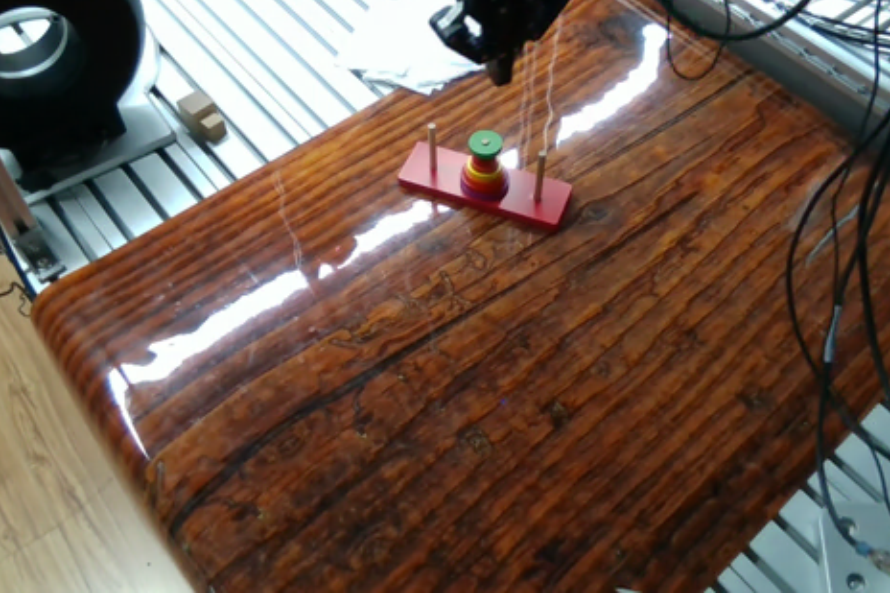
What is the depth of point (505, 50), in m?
0.74
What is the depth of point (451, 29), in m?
0.68
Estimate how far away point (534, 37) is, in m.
0.73
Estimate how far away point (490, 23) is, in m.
0.69
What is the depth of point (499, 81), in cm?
76.0
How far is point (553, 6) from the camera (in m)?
0.72
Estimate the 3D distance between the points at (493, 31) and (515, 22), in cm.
2.3
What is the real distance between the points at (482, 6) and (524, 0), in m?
0.03
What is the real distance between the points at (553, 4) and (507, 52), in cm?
5.5
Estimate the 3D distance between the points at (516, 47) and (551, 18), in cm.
3.6
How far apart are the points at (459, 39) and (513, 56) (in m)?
0.08
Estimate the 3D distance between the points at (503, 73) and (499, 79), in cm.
0.6
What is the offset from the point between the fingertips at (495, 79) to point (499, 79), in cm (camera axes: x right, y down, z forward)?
0.3, 0.3, -1.5
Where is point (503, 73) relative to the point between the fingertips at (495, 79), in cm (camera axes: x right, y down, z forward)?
0.6, -0.2, -1.8
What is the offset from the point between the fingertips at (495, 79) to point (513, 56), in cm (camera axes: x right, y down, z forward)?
1.4, -1.5, -2.4
